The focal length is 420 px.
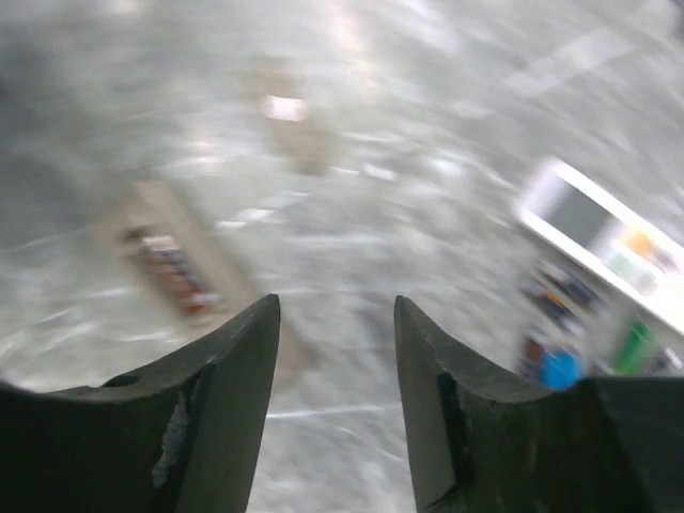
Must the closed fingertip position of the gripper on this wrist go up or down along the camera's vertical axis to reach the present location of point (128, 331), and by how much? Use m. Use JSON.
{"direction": "down", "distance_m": 0.026}

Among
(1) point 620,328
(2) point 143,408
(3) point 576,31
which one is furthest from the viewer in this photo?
(1) point 620,328

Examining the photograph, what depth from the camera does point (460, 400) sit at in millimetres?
63

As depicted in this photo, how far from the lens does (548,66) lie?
211 millimetres

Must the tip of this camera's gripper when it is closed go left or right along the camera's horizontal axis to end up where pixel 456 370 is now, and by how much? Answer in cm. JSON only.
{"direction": "right", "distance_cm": 2.7}

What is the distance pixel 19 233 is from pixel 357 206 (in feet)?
0.61

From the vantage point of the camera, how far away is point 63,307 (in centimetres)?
23.8

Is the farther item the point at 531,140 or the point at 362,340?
the point at 362,340

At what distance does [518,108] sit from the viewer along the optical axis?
215mm

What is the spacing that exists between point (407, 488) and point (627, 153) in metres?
0.24

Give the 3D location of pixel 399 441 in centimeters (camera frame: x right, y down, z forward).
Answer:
(3.1, 11.7, 26.1)

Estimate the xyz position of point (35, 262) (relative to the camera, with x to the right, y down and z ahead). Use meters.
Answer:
(-0.175, 0.005, 0.232)

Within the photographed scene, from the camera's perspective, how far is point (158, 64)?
8.22 inches

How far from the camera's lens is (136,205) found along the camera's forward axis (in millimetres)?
225

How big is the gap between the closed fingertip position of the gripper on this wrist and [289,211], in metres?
0.09

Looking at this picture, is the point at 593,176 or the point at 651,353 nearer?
the point at 593,176

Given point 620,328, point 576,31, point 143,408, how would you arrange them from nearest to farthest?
point 143,408, point 576,31, point 620,328

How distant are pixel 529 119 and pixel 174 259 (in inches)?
7.79

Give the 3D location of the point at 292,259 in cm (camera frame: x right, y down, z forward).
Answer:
(-3.2, 0.3, 23.3)

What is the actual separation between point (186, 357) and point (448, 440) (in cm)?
5.8

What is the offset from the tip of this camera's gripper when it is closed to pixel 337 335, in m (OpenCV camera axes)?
(-0.002, 0.028, 0.094)

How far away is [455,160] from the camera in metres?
0.22

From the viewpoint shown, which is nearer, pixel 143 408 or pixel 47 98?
pixel 143 408

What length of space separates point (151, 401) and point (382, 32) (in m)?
0.20

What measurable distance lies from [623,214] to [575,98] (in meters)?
0.06

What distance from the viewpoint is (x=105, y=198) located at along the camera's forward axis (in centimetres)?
22.4

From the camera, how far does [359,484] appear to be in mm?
268
